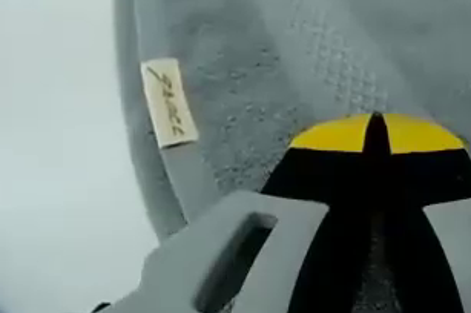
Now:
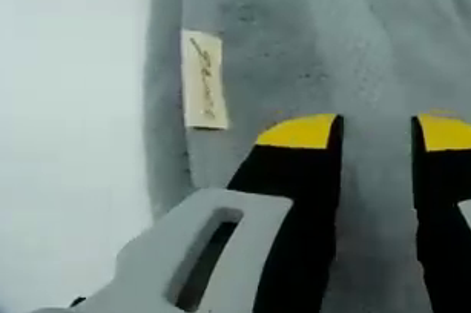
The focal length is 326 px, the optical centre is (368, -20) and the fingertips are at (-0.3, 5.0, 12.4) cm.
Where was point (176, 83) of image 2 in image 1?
[145, 112]
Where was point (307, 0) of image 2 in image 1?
out of view
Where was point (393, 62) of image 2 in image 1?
[355, 15]
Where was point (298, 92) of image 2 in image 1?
[254, 84]
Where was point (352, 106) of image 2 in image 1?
[314, 81]
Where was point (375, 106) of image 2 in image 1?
[341, 73]
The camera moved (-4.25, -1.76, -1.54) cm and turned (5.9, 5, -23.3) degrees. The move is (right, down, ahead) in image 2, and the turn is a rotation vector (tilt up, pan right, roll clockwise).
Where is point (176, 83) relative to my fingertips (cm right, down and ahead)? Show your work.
Same point in image 1: (145, 112)
Lens distortion: too large to triangulate
Depth by eye ≈ 10.7 cm
Right of the camera ≈ -7.5 cm
Down from the camera ≈ 4.1 cm
Offset = (right, down, depth) − fingertips = (-7.5, 4.1, 10.7) − (-0.3, 5.0, 12.4) = (-7.2, -0.9, -1.7) cm
Between the fingers? no
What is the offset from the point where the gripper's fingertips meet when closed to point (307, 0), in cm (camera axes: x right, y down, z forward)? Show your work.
Same point in image 1: out of view, so can't triangulate
Depth by eye ≈ 17.0 cm
Right of the camera = (x − centre x) × depth / focal length = (307 − 368) × 17.0 / 326 = -3.2 cm
Down from the camera = (y − centre y) × depth / focal length = (0 − (-20)) × 17.0 / 326 = 1.0 cm
Offset = (right, down, depth) − fingertips = (-3.2, 1.0, 17.0) − (-0.3, 5.0, 12.4) = (-2.9, -4.0, 4.6) cm
Between the fingers? no
